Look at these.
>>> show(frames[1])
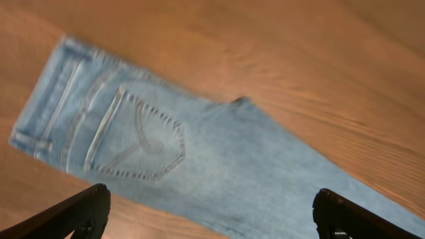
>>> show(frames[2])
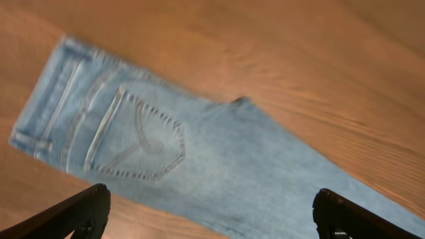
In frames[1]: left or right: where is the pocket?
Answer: Left.
